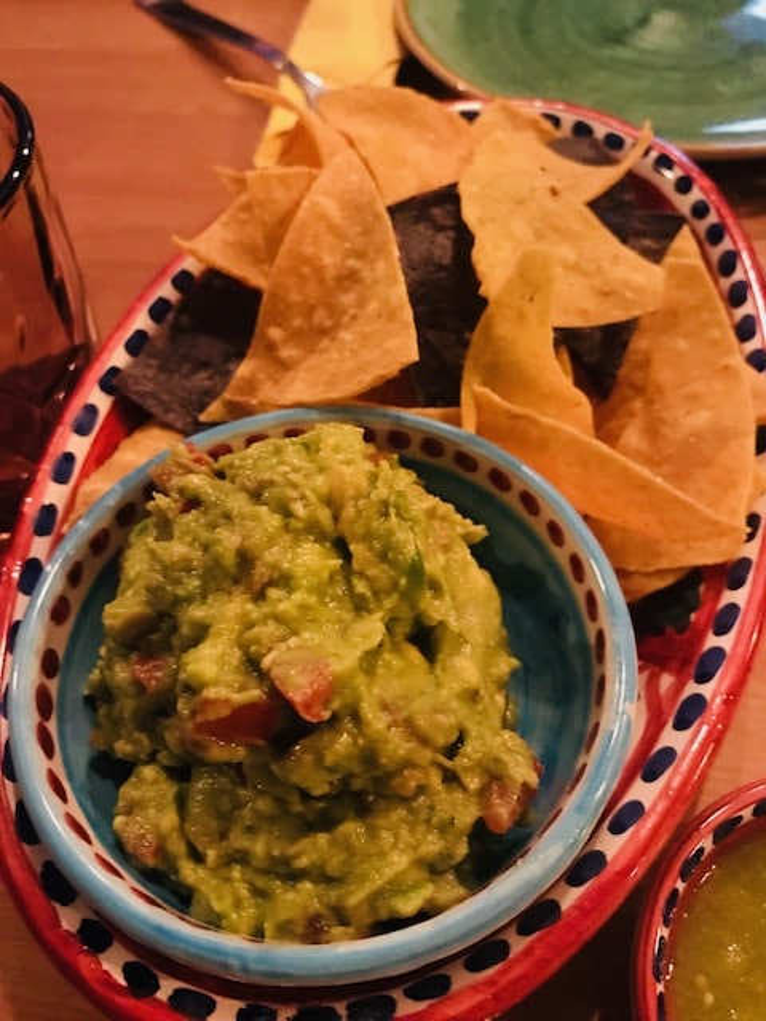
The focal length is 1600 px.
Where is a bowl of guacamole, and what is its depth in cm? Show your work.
Position in the image: (323, 696)
Endpoints: (26, 787), (619, 605)
Apparent size = sqrt((619 - 26)^2 + (787 - 605)^2) = 620 px
Real size ≈ 12.0 cm
Distance from the camera = focal length * real size / apparent size = 1600 * 12.0 / 620 = 31.0 cm
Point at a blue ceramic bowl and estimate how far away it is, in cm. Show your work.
Position in the image: (544, 691)
Endpoints: (23, 792), (631, 629)
Apparent size = sqrt((631 - 23)^2 + (792 - 629)^2) = 629 px
Real size ≈ 12.8 cm
Distance from the camera = focal length * real size / apparent size = 1600 * 12.8 / 629 = 32.6 cm
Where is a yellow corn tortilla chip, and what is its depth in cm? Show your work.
Position in the image: (329, 302)
Endpoints: (291, 404), (371, 177)
Apparent size = sqrt((371 - 291)^2 + (404 - 177)^2) = 241 px
Real size ≈ 5.7 cm
Distance from the camera = focal length * real size / apparent size = 1600 * 5.7 / 241 = 37.8 cm
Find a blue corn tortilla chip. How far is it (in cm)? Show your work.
Position in the image: (193, 353)
Endpoints: (149, 413), (241, 284)
Apparent size = sqrt((241 - 149)^2 + (413 - 284)^2) = 158 px
Real size ≈ 3.9 cm
Distance from the camera = focal length * real size / apparent size = 1600 * 3.9 / 158 = 39.5 cm
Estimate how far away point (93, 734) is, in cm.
32.7
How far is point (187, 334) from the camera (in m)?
0.398
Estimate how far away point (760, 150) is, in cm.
44.1
